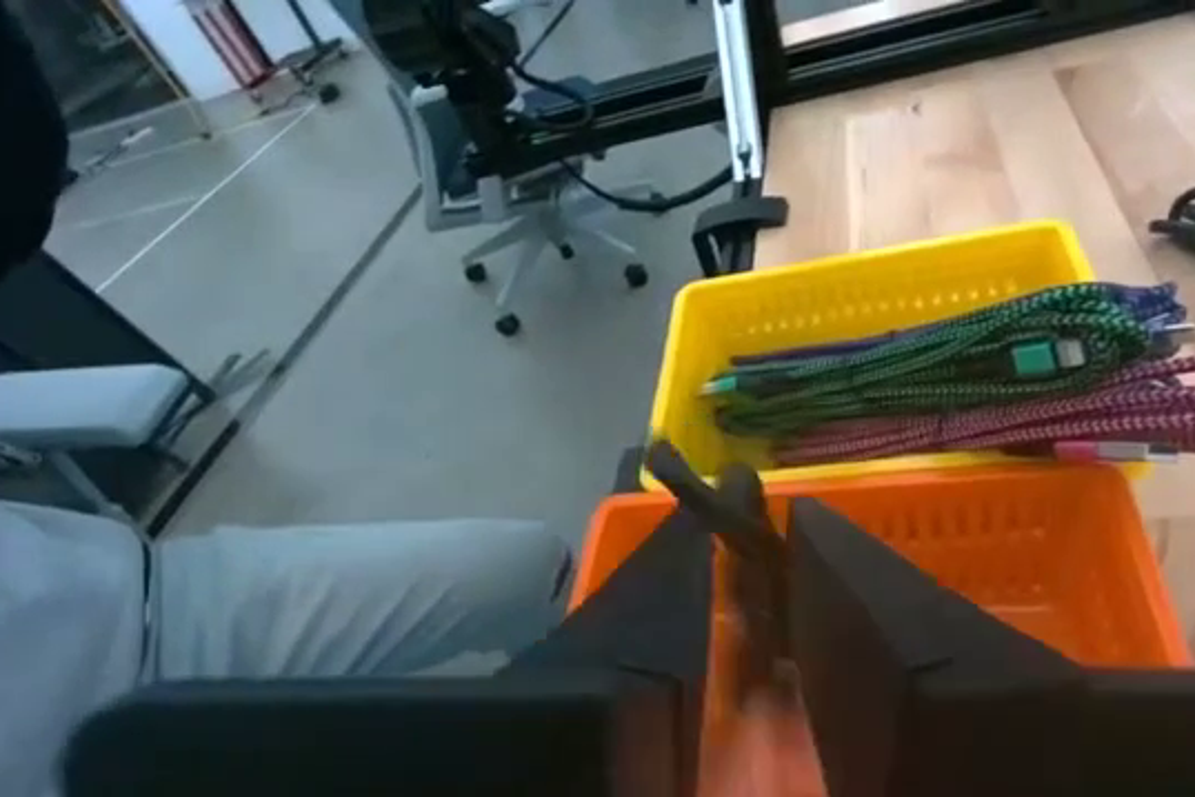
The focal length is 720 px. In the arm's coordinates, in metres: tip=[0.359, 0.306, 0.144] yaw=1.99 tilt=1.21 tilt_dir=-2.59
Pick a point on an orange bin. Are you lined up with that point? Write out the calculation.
Orange bin: at (1045, 553)
Spot straight below the gripper: below the image
Error right in the image ~ 0.062 m
Error up in the image ~ 0.054 m
Image right, in the arm's axes = (cos(yaw), sin(yaw)) = (cos(1.99), sin(1.99)) = (-0.407, 0.913)
Image up, in the arm's axes = (-sin(yaw), cos(yaw)) = (-0.913, -0.407)
Move = error right * image right + error up * image up = 0.062 * (-0.407, 0.913) + 0.054 * (-0.913, -0.407) = (-0.075, 0.035) m
Target = tip + move = (0.359, 0.306) + (-0.075, 0.035) = (0.284, 0.341) m
Length of the move = sqrt((-0.075)**2 + 0.035**2) = 0.083 m
Lined up (within 0.02 m)? 0.083 >= 0.02, so no
